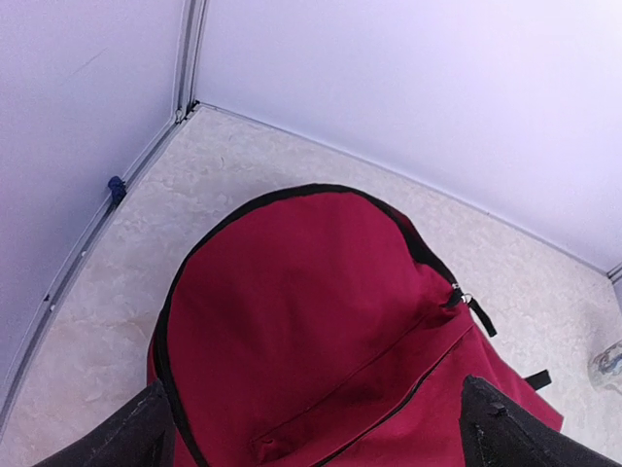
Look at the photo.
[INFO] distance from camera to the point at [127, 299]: 33.0 cm
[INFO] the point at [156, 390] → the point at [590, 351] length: 76.5 cm
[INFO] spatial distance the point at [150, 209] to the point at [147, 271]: 9.3 cm
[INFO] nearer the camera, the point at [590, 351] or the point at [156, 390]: The point at [156, 390]
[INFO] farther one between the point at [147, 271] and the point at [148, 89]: The point at [148, 89]
